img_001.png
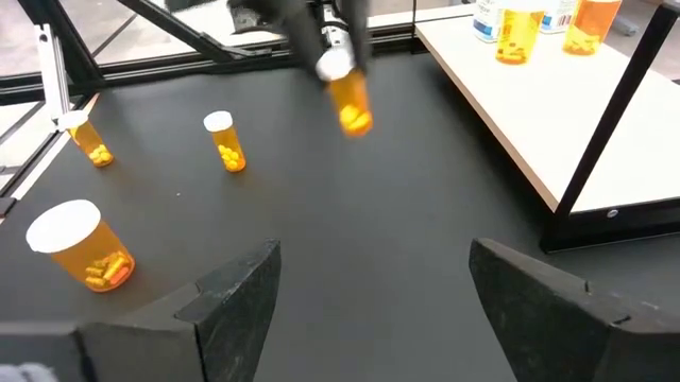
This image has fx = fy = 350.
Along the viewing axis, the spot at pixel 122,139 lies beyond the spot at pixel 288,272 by 6.3 inches.
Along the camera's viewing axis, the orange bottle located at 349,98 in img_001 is 9.6 inches out.
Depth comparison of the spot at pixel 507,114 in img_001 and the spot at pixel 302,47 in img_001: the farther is the spot at pixel 507,114 in img_001.
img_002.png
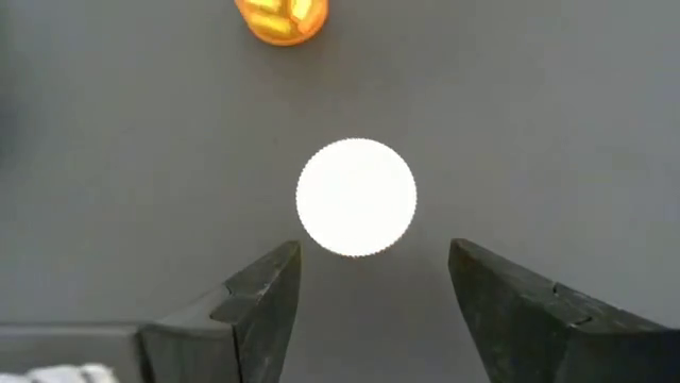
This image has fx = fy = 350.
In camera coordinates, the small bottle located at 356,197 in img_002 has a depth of 3.1 inches.
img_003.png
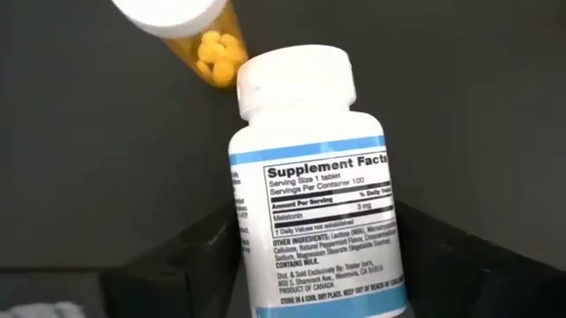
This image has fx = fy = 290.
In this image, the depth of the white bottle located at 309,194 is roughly 3.1 inches.
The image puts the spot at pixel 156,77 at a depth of 5.0 inches.
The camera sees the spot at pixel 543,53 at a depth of 5.0 inches.
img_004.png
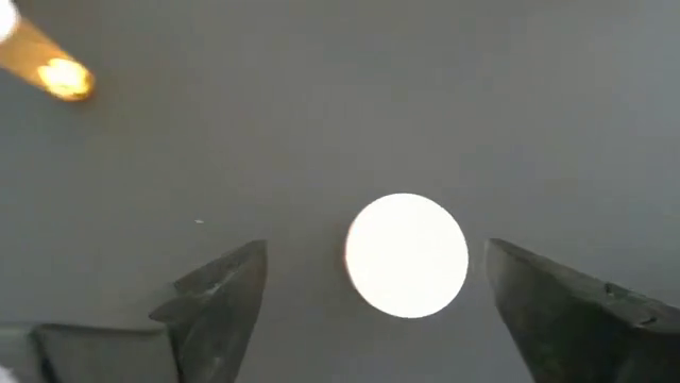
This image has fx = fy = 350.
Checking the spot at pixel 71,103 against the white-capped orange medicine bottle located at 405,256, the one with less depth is the white-capped orange medicine bottle located at 405,256.
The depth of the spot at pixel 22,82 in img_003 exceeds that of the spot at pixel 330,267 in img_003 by 2.0 inches.
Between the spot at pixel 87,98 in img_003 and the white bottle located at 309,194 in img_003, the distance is 4.5 inches.
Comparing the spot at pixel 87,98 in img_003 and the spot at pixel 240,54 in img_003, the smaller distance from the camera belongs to the spot at pixel 240,54 in img_003.
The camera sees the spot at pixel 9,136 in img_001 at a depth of 18.5 inches.
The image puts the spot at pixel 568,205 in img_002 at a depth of 5.3 inches.
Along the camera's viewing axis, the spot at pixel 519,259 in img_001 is 3.4 inches out.
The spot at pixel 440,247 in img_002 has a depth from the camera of 5.3 inches.
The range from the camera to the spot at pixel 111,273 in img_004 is 7.3 inches.
